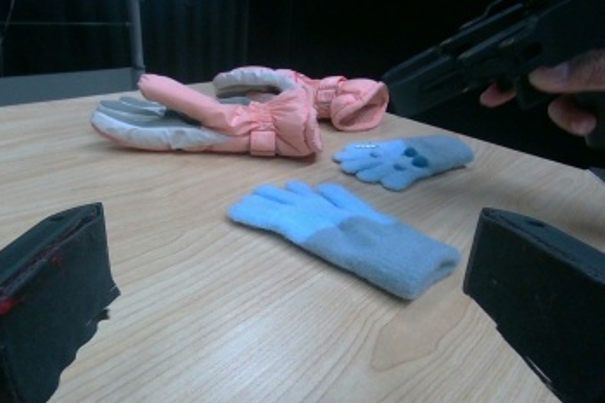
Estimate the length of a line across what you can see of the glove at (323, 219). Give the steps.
True size: about 13.2 cm
Edge pixels: (255, 188), (445, 276)
Size in the image = sqrt((445 - 255)^2 + (276 - 188)^2) = 209 px
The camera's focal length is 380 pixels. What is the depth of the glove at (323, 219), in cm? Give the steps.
Depth = focal length * true size / size in the image = 380 * 13.2 / 209 = 24.0 cm
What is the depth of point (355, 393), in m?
0.145
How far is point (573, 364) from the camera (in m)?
0.064
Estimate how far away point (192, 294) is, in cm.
18.7
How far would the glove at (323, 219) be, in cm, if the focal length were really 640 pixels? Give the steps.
Depth = focal length * true size / size in the image = 640 * 13.2 / 209 = 40.4 cm
